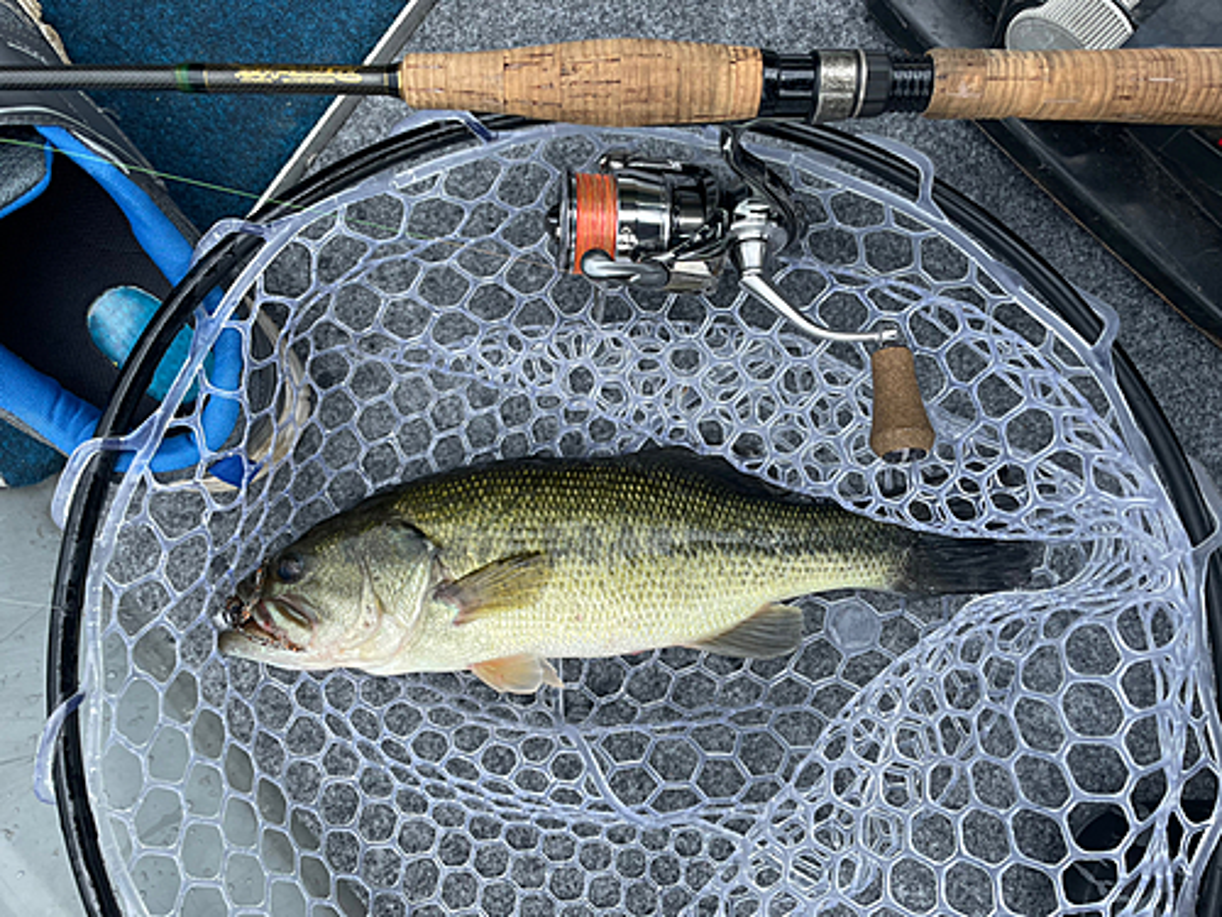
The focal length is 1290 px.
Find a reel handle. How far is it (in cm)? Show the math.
Position in the image: (898, 407)
Edge pixels: (890, 348), (905, 460)
Apparent span = sqrt((905 - 890)**2 + (460 - 348)**2) = 113 px
Actual span ~ 4.7 cm
Depth = focal length * actual span / apparent span = 1290 * 4.7 / 113 = 53.7 cm
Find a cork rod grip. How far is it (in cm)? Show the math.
Position in the image: (592, 81)
Edge pixels: (402, 81), (761, 84)
Apparent span = sqrt((761 - 402)**2 + (84 - 81)**2) = 359 px
Actual span ~ 13.3 cm
Depth = focal length * actual span / apparent span = 1290 * 13.3 / 359 = 47.8 cm
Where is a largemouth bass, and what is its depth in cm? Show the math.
Position in the image: (580, 568)
Edge pixels: (228, 605), (1027, 546)
Apparent span = sqrt((1027 - 228)**2 + (605 - 546)**2) = 801 px
Actual span ~ 34.8 cm
Depth = focal length * actual span / apparent span = 1290 * 34.8 / 801 = 56.0 cm
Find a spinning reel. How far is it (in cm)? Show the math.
Position in the image: (700, 248)
Edge pixels: (573, 174), (929, 424)
Apparent span = sqrt((929 - 573)**2 + (424 - 174)**2) = 435 px
Actual span ~ 18.2 cm
Depth = focal length * actual span / apparent span = 1290 * 18.2 / 435 = 54.0 cm
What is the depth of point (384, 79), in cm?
46.4
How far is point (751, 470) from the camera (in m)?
0.590
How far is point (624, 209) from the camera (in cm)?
53.4
